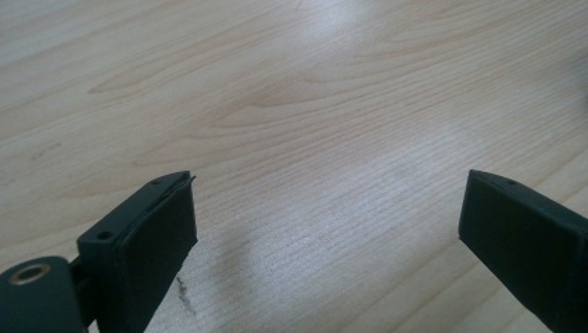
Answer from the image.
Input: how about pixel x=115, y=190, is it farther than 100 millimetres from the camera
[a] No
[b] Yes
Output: b
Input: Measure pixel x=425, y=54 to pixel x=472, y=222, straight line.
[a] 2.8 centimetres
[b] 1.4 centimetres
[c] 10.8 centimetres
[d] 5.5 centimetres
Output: c
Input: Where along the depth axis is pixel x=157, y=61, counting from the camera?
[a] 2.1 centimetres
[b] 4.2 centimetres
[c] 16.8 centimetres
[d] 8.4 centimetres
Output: c
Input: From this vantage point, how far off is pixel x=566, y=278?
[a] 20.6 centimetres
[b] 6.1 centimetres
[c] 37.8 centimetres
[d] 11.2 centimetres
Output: b
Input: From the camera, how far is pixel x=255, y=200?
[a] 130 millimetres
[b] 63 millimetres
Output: a
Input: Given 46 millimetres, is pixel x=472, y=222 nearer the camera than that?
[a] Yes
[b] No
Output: b
